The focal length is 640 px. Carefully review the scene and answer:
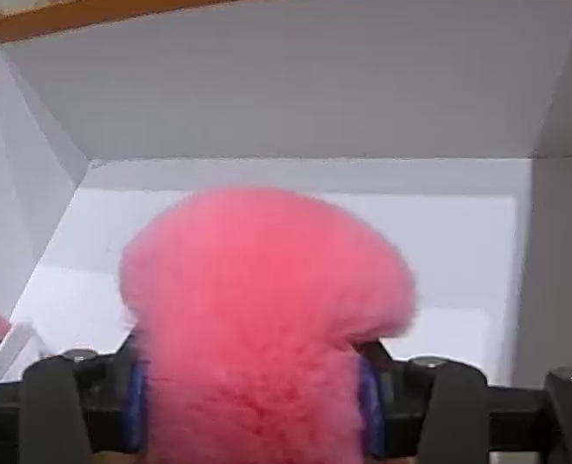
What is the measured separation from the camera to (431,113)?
0.910 ft

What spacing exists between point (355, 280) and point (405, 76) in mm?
167

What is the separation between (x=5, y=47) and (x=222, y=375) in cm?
27.6

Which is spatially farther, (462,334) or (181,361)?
(462,334)

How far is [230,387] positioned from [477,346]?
0.530 feet

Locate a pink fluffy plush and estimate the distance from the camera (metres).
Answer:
[260, 313], 0.113 metres

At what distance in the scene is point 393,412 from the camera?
3.67 inches

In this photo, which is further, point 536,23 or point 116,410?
point 536,23

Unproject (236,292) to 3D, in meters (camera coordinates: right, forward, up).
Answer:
(-0.009, 0.116, -0.011)

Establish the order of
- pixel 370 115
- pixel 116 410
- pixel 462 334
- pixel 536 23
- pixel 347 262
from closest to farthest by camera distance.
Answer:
pixel 116 410 → pixel 347 262 → pixel 536 23 → pixel 462 334 → pixel 370 115

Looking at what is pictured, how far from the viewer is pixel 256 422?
10.2 cm

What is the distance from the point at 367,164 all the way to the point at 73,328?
168 millimetres

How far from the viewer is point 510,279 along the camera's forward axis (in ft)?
0.831

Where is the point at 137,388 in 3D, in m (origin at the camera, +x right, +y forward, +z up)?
(-0.024, 0.102, -0.026)

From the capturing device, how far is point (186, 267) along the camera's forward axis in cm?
12.2

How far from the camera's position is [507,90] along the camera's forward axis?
25.3 cm

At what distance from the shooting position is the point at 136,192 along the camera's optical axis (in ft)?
1.177

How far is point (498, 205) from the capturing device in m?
0.274
